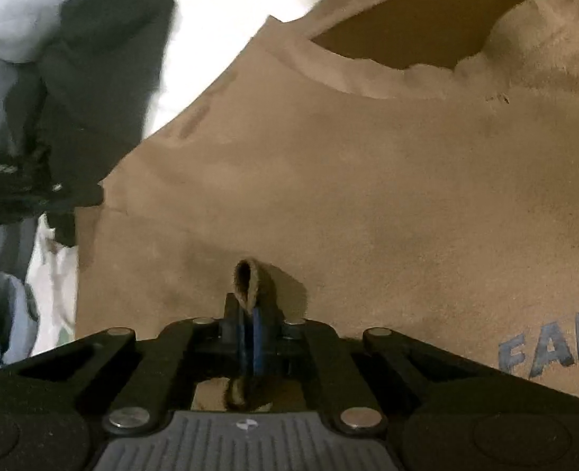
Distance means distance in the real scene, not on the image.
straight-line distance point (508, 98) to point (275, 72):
12.2 cm
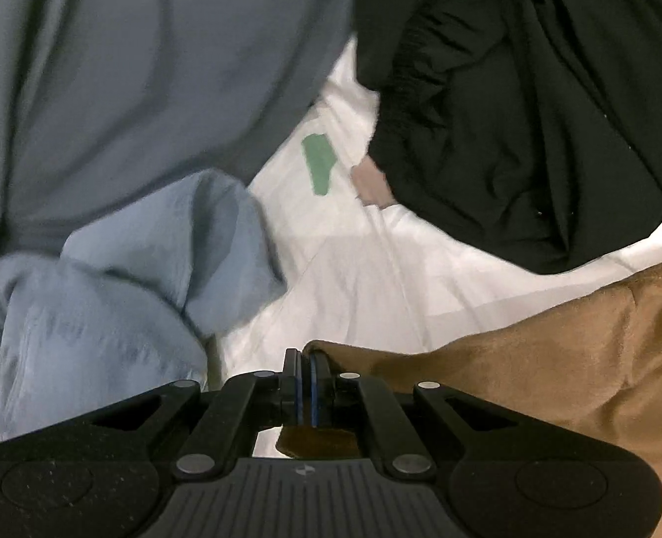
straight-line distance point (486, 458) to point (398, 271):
17.6 cm
